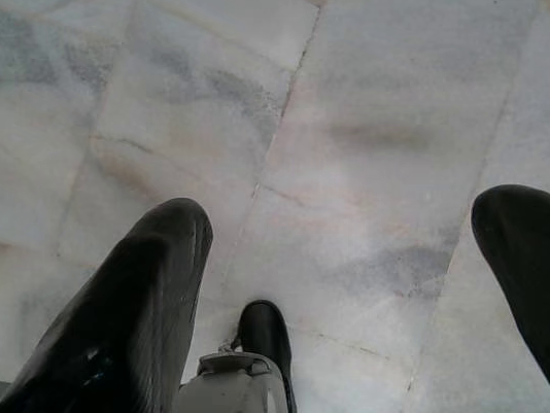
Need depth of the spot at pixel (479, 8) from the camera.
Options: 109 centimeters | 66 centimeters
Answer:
66 centimeters
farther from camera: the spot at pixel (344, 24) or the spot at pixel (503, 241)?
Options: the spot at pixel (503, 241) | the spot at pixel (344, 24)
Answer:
the spot at pixel (344, 24)
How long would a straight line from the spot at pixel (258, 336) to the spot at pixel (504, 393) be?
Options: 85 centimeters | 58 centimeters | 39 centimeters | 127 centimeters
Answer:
39 centimeters
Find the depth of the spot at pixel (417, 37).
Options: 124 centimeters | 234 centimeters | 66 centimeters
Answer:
66 centimeters
